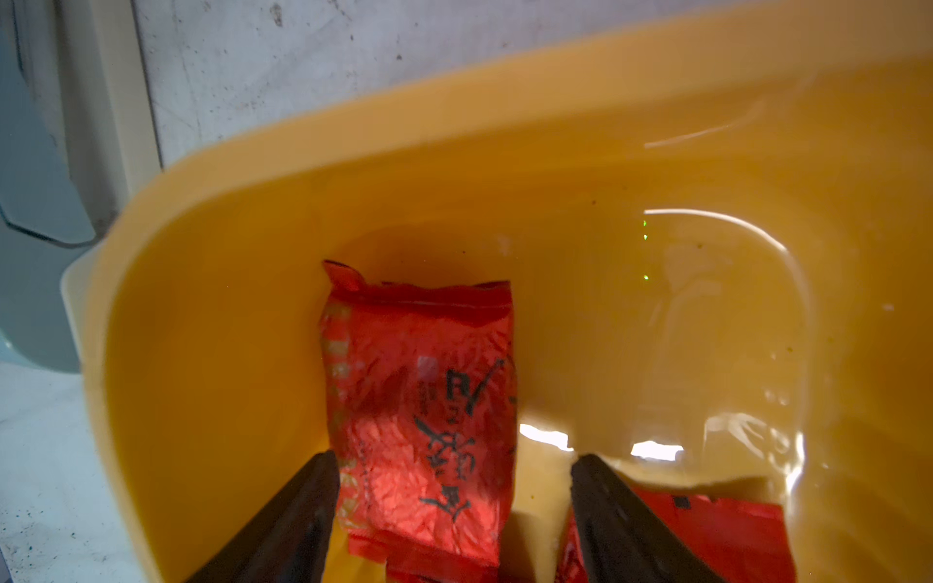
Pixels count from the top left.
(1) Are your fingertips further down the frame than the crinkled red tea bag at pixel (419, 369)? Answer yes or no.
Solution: yes
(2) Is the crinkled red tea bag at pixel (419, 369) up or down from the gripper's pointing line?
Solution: up
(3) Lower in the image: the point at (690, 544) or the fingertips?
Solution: the point at (690, 544)
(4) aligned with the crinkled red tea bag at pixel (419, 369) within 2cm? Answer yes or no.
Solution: no
